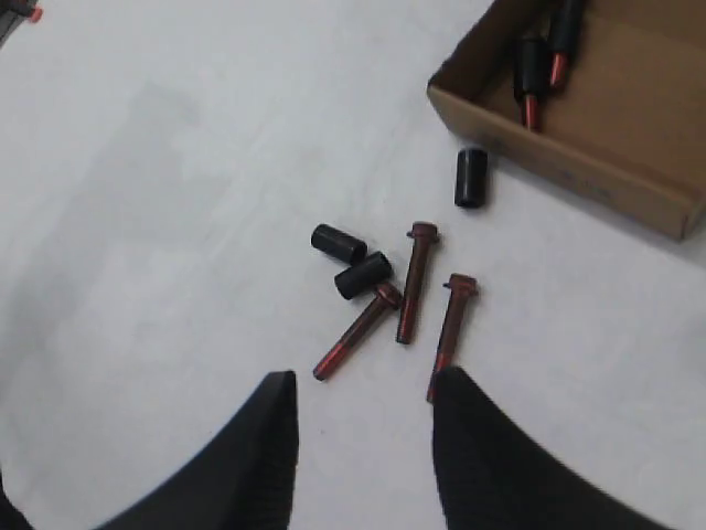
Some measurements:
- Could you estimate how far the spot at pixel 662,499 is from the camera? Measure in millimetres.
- 253mm, roughly.
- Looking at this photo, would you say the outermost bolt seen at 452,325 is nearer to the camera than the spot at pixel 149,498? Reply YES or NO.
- NO
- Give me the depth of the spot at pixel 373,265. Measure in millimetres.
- 327mm or so.
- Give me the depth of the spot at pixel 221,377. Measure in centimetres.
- Close to 36.4cm.
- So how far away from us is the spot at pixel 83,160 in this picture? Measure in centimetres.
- Somewhere near 48.4cm.
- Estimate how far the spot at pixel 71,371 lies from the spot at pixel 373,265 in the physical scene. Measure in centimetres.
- The distance is about 26.1cm.
